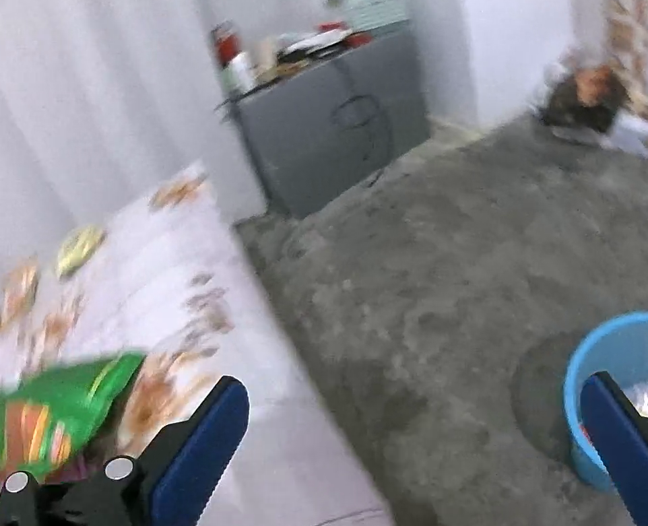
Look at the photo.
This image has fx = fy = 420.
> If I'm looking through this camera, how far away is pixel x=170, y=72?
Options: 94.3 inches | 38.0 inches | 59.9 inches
38.0 inches
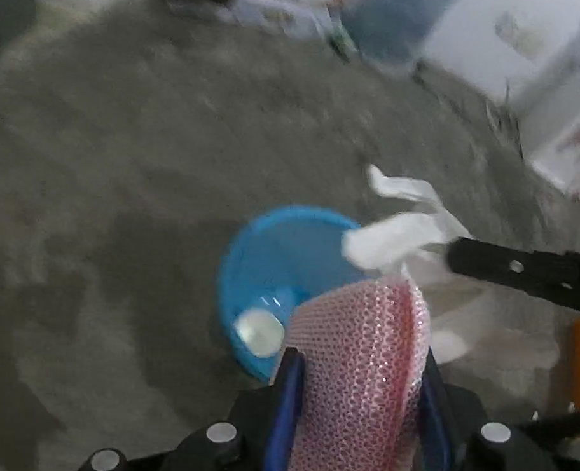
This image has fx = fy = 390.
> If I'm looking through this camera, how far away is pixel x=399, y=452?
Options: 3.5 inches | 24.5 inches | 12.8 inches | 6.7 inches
3.5 inches
